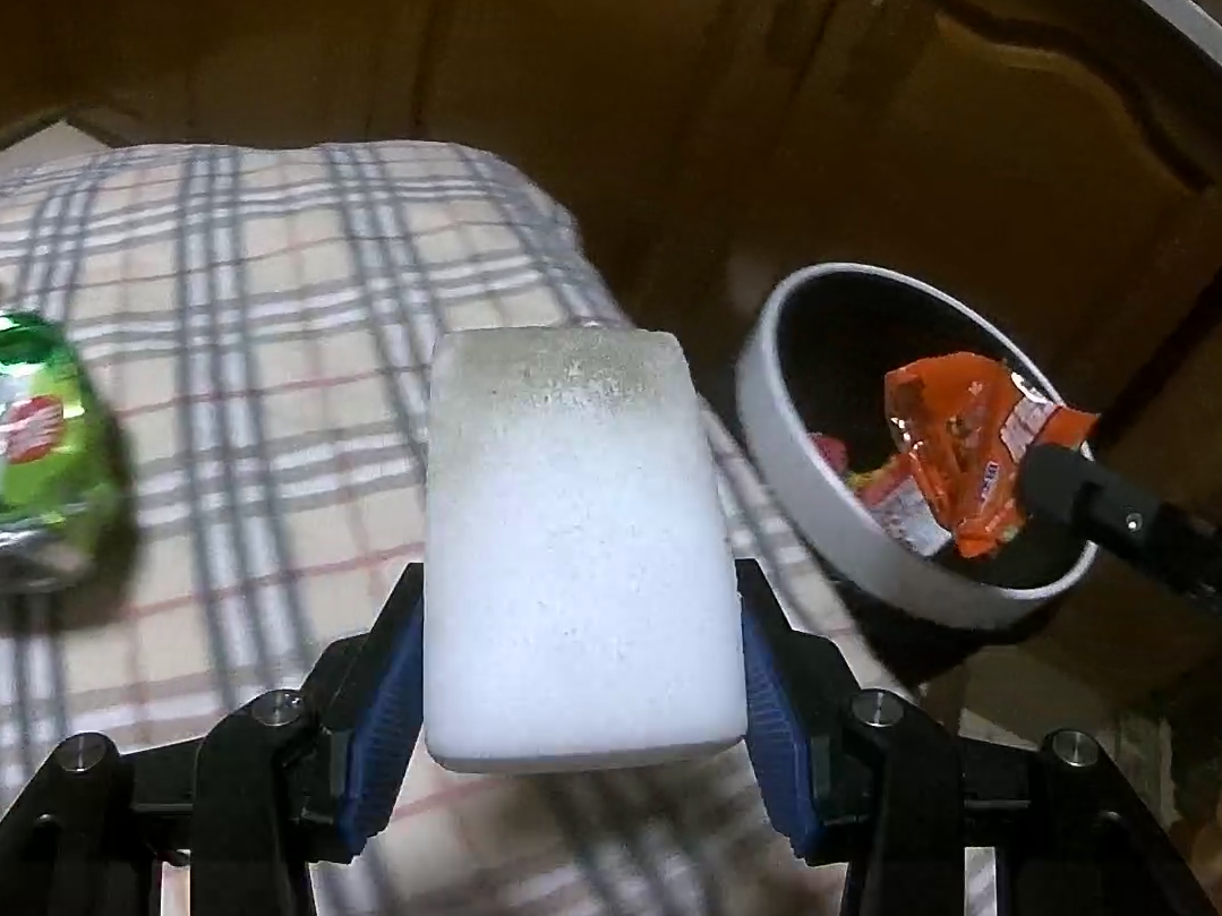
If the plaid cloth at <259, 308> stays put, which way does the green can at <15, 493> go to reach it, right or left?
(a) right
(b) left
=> (a) right
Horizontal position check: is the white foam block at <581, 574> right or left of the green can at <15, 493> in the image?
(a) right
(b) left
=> (a) right
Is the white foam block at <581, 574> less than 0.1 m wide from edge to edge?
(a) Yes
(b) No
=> (a) Yes
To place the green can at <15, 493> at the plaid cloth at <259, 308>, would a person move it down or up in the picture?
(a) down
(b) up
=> (b) up
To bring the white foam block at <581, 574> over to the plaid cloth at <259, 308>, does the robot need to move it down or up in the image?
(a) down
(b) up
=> (b) up
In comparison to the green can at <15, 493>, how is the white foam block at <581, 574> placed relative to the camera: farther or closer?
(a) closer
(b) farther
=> (a) closer
